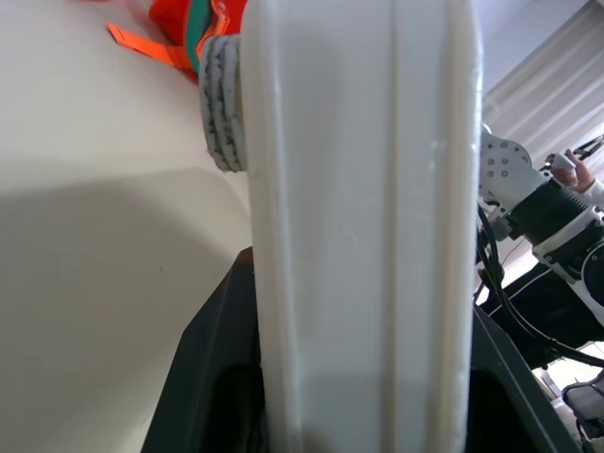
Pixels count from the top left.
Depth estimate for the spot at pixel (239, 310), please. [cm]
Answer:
7 centimeters
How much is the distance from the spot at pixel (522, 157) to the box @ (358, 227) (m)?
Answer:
0.31 meters
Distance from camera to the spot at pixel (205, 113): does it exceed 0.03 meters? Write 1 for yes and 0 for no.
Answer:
1
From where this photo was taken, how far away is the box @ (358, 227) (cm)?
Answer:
6 centimeters
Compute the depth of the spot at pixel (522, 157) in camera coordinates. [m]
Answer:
0.30 meters
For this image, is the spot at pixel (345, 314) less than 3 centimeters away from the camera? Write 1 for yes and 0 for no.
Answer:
0
